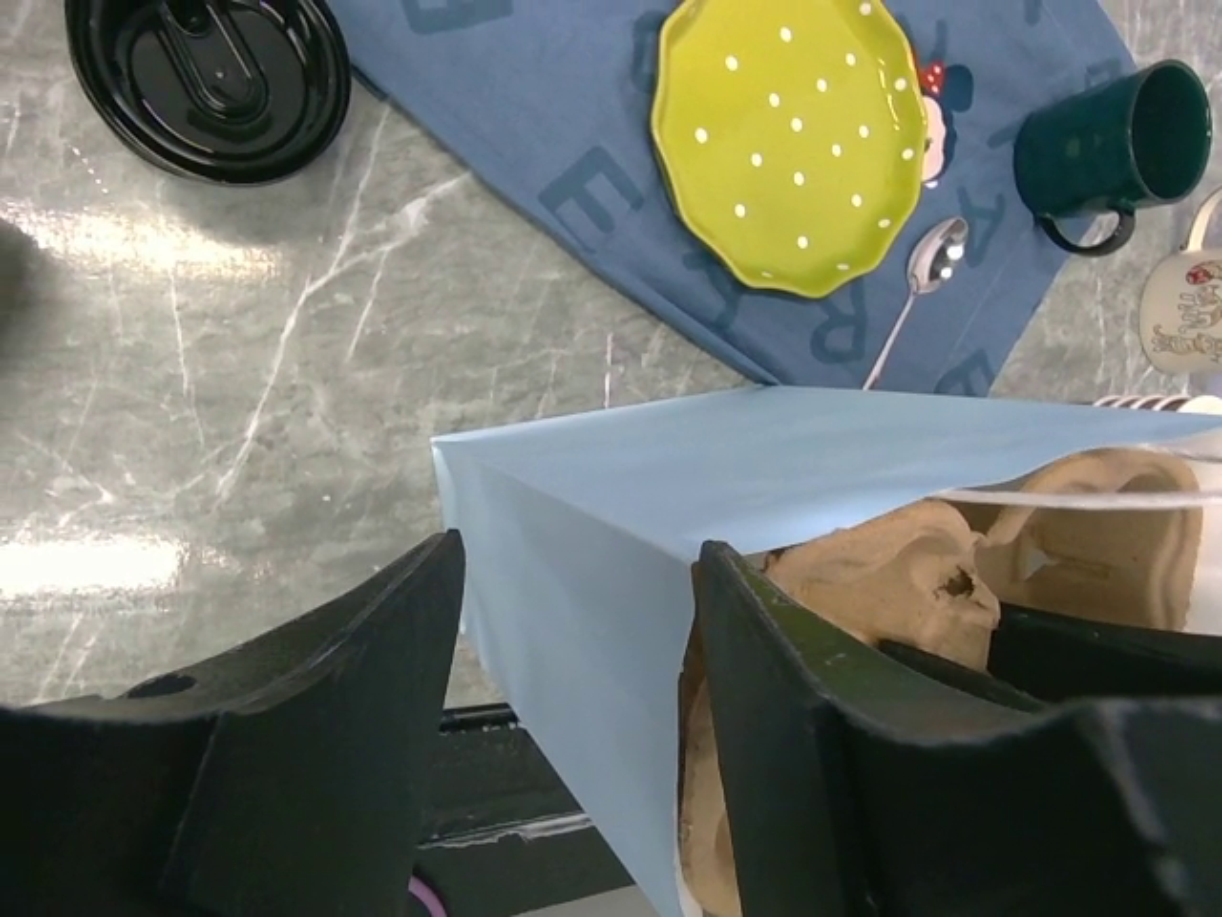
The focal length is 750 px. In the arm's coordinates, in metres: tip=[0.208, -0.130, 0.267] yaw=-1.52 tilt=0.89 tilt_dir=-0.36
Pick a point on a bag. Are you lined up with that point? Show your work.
Bag: pixel (583, 514)
Where the gripper would land if it went straight down: (374, 455)
Gap right in the picture ≈ 0.022 m
Gap up in the picture ≈ 0.000 m
Picture right, in the arm's axes = (cos(yaw), sin(yaw)) = (cos(-1.52), sin(-1.52)) = (0.051, -0.999)
Picture up, in the arm's axes = (-sin(yaw), cos(yaw)) = (0.999, 0.051)
Move = gap right * picture right + gap up * picture up = 0.022 * (0.051, -0.999) + 0.000 * (0.999, 0.051) = (0.001, -0.022) m
New position = tip + move = (0.208, -0.130) + (0.001, -0.022) = (0.209, -0.152) m
Distance to move = sqrt(0.001^2 + (-0.022)^2) = 0.022 m
Lined up (within 0.02 m)? 0.022 >= 0.02, so no
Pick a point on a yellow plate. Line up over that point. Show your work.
Yellow plate: pixel (787, 106)
Where the gripper would land if it went straight down: (374, 455)
Gap right in the picture ≈ 0.239 m
Gap up in the picture ≈ 0.206 m
Picture right, in the arm's axes = (cos(yaw), sin(yaw)) = (cos(-1.52), sin(-1.52)) = (0.051, -0.999)
Picture up, in the arm's axes = (-sin(yaw), cos(yaw)) = (0.999, 0.051)
Move = gap right * picture right + gap up * picture up = 0.239 * (0.051, -0.999) + 0.206 * (0.999, 0.051) = (0.218, -0.228) m
New position = tip + move = (0.208, -0.130) + (0.218, -0.228) = (0.426, -0.358) m
Distance to move = sqrt(0.218^2 + (-0.228)^2) = 0.315 m
Lined up before moving (within 0.02 m)? 0.315 >= 0.02, so no
